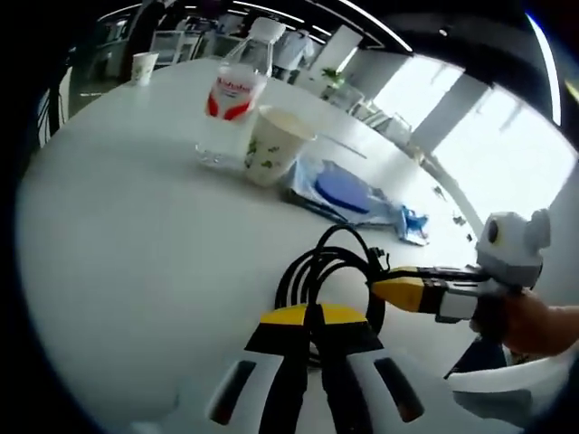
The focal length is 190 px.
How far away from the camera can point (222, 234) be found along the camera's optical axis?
0.163 metres

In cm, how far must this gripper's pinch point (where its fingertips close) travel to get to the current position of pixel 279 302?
3.4

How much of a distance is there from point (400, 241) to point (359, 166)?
0.220 meters

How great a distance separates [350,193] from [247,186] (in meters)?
0.169

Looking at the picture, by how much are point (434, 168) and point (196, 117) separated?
2564mm

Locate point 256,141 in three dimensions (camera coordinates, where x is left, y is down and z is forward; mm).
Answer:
(55, -87, 187)

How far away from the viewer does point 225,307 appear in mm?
127

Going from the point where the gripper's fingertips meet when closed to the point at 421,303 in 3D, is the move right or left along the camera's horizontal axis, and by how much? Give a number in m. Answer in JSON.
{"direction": "right", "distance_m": 0.095}

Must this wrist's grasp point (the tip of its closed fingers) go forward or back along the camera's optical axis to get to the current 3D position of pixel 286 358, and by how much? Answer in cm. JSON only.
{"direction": "back", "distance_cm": 6.5}

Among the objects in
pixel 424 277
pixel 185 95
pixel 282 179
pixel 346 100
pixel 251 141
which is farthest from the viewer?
pixel 346 100

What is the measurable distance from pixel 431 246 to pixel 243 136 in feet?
1.589

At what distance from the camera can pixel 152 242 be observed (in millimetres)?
120

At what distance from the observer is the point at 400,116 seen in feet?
6.312

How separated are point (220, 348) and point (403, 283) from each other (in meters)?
0.151

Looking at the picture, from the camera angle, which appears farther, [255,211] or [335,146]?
[335,146]

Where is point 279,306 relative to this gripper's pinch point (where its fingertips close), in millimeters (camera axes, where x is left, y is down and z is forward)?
(21, 17, 21)

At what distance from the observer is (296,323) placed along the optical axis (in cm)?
8.5

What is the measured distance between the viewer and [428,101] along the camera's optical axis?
94.14 inches

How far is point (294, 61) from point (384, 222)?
9.061ft

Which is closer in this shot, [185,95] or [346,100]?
[185,95]

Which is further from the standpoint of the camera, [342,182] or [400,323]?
[342,182]

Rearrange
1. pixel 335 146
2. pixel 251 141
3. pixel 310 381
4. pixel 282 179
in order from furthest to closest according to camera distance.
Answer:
1. pixel 335 146
2. pixel 282 179
3. pixel 251 141
4. pixel 310 381

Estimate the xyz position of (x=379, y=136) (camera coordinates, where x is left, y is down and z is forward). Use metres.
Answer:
(-0.440, -0.537, 1.042)

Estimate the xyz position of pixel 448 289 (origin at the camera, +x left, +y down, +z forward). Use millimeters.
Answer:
(-113, 54, 118)

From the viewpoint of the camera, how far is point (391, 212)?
1.078ft

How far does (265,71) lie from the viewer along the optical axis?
0.140 meters

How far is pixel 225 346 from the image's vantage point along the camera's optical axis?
0.108m
